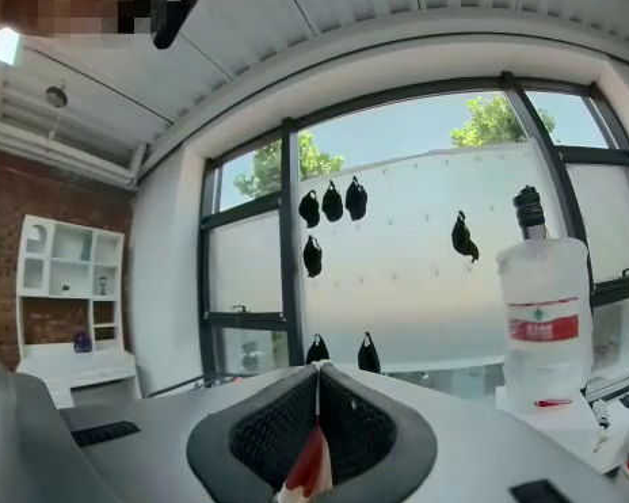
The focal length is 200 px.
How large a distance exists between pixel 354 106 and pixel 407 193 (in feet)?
2.579

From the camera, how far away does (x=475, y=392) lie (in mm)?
778

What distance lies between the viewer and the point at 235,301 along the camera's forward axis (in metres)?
1.494

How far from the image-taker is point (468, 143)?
986 millimetres

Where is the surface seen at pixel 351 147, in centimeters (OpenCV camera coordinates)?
(24.7, -71.1, 130.5)

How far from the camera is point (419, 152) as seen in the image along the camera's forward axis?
110.8 centimetres

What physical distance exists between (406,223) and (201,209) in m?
1.693

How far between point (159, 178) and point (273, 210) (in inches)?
56.69

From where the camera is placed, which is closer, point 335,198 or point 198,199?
point 335,198

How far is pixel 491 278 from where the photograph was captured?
2.787 feet

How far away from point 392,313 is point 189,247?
1.634 meters

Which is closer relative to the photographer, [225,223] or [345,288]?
[345,288]

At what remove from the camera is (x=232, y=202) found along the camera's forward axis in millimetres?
1710

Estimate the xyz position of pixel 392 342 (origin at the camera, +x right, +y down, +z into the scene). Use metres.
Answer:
(0.429, 0.498, 1.018)

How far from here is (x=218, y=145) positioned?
66.82 inches

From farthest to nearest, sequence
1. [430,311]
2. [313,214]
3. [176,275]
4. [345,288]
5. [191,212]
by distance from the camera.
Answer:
1. [191,212]
2. [176,275]
3. [313,214]
4. [345,288]
5. [430,311]

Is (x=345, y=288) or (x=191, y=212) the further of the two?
(x=191, y=212)

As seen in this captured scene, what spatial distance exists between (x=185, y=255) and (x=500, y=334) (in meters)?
2.217

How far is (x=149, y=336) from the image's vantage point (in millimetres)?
1492

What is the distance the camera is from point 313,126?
1469mm

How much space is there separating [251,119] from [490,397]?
2.452 m

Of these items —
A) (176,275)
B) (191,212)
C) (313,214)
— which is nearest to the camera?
(313,214)

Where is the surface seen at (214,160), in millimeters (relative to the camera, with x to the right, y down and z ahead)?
(-996, -919, 1874)
